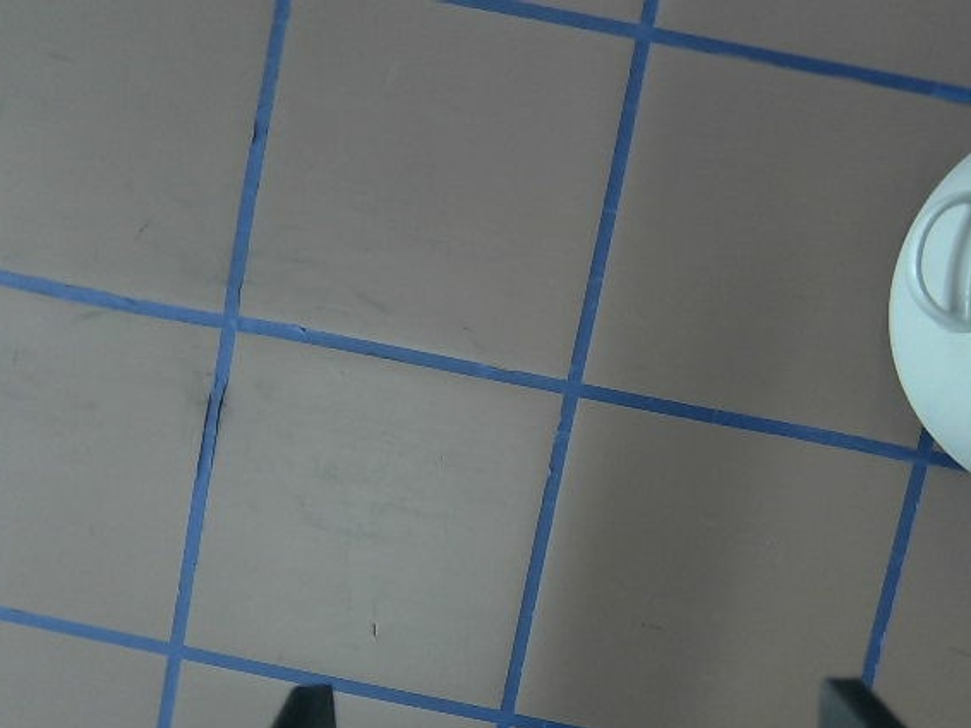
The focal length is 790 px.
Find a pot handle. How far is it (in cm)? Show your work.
Location: (956, 318)
Edges: (933, 318), (961, 192)
Span in the image = √((961 − 933)² + (318 − 192)²) = 129 px
Actual span ≈ 6.6 cm
Distance from the camera = focal length × actual span ÷ span in the image = 790 × 6.6 ÷ 129 = 40.4 cm
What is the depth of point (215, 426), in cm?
55.5
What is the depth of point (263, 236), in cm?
54.3
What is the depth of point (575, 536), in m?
0.550
